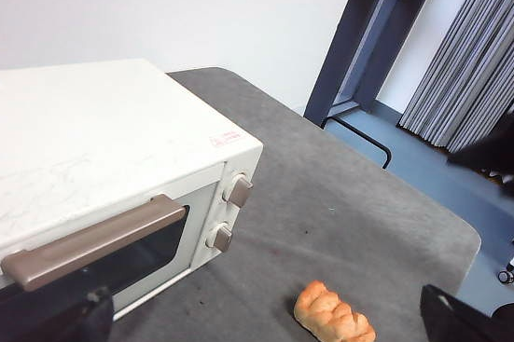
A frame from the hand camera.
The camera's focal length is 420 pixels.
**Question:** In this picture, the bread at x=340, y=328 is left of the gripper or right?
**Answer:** Right

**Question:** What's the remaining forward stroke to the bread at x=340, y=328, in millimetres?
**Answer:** 325 millimetres

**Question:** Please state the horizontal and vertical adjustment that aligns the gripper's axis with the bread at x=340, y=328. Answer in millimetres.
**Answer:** Right 88 millimetres, then down 260 millimetres

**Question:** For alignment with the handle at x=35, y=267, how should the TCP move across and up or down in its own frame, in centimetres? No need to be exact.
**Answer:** Left 15 centimetres, then down 6 centimetres

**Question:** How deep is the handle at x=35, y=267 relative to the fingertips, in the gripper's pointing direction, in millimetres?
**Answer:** 131 millimetres

